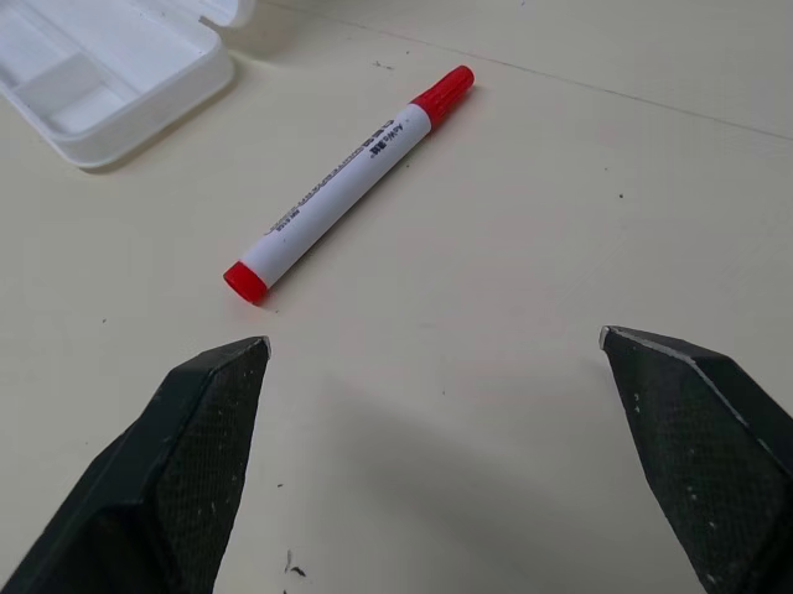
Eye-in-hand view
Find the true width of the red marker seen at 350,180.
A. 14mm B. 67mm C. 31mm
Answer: A
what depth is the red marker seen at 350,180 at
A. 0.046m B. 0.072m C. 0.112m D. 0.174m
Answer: D
